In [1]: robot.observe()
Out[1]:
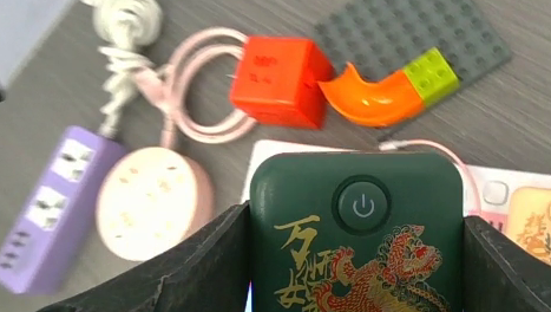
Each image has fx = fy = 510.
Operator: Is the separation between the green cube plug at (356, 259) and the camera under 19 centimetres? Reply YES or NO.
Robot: YES
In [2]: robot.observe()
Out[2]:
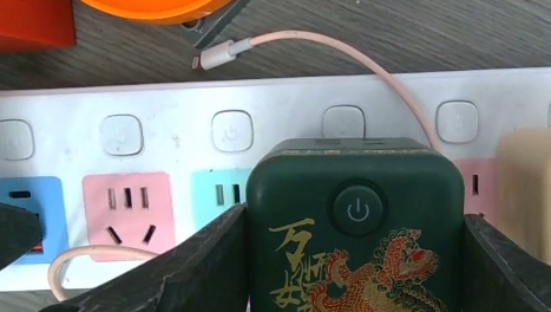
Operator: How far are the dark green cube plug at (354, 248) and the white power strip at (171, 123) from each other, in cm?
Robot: 10.1
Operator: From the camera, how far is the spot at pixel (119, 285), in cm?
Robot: 9.5
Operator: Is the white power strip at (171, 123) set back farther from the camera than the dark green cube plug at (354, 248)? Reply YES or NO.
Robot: YES
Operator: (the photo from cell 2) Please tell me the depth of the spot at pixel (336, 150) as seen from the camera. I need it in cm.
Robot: 13.2
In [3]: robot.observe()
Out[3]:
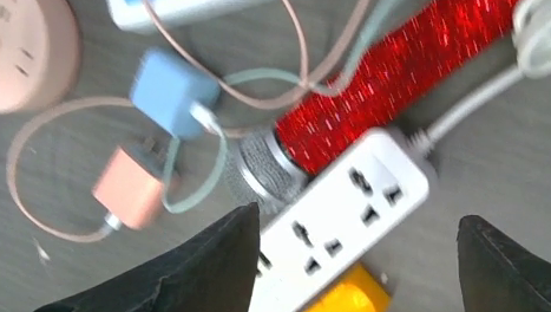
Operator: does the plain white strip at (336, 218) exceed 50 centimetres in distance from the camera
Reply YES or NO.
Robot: NO
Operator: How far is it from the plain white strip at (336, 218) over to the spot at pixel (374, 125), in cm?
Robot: 5.9
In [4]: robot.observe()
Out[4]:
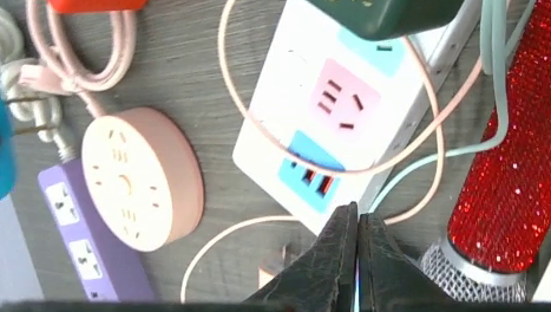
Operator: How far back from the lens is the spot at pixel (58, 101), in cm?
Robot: 46.7
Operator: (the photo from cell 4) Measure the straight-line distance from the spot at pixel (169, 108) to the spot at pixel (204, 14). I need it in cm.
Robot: 7.8
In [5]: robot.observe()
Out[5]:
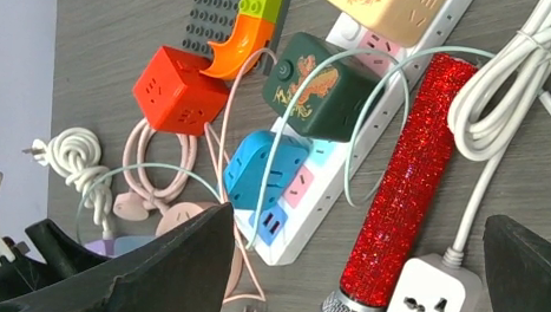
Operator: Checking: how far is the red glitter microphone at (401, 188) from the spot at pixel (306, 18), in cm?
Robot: 20.2
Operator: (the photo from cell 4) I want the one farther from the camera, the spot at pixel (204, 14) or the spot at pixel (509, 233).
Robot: spot at pixel (204, 14)
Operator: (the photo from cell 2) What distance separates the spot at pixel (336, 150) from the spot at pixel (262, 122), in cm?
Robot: 6.7
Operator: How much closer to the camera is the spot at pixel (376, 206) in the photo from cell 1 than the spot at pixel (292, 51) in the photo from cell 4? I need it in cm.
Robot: 12.0
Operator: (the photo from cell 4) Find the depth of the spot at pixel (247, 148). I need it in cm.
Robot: 28.6
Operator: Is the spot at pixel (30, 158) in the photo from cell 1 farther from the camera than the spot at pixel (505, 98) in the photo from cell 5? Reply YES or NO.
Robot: YES
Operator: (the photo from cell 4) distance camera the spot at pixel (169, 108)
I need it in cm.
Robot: 37.3
